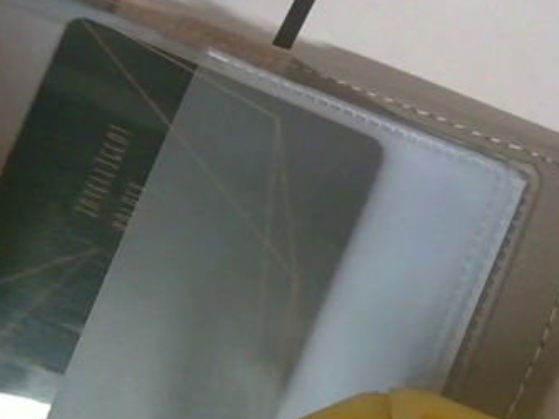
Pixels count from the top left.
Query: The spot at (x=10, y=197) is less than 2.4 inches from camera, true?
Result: No
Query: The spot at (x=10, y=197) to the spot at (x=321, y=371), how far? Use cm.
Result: 6.1 centimeters
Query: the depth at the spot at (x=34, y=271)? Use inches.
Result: 4.6 inches
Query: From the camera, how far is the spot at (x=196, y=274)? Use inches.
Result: 4.2 inches
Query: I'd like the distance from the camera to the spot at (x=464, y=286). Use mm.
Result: 94 millimeters
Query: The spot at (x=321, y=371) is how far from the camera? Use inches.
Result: 3.9 inches
